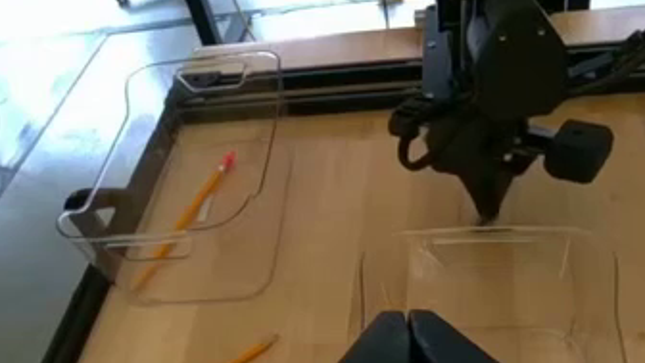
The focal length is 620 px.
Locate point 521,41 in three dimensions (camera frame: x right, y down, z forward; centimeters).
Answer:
(12.6, -8.8, 39.7)

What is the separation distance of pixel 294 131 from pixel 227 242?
17.7 cm

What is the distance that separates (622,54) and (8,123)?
2.746 metres

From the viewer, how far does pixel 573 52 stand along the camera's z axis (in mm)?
718

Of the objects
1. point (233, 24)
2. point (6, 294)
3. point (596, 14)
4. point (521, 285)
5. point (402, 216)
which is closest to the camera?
point (521, 285)

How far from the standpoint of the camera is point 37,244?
7.178 ft

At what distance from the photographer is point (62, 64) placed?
312.7cm

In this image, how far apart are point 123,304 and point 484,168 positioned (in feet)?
1.179

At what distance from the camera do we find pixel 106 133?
2611mm

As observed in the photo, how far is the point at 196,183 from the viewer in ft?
2.321

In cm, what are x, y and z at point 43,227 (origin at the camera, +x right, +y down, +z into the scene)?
(-99.2, 16.7, 224.3)

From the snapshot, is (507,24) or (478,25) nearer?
(507,24)

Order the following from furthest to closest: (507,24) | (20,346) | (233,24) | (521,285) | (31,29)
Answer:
(31,29) > (233,24) > (20,346) > (521,285) > (507,24)

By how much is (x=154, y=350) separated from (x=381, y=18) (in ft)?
7.594

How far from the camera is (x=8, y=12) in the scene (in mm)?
3700

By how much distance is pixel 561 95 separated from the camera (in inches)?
16.19

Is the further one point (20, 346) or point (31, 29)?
point (31, 29)

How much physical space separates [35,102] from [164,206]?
2519 mm

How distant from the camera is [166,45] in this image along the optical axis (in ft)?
10.023

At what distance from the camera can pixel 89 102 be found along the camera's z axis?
2818 mm

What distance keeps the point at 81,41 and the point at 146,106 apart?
271.0 cm

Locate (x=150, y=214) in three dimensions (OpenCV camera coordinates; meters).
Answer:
(-0.186, 0.037, 0.683)

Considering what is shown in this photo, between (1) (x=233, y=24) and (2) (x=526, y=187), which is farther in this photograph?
(1) (x=233, y=24)
